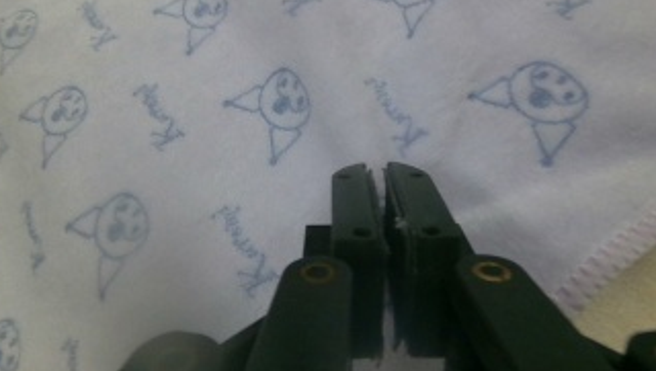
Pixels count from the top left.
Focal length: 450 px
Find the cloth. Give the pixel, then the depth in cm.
(212, 83), 17.7 cm
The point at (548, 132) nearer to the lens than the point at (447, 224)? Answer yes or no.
No.
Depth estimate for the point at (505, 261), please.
7.4 cm.
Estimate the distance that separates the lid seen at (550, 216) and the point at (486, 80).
I don't see any lid in this image.
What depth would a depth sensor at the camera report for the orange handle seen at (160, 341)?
I can't find the orange handle in this picture.
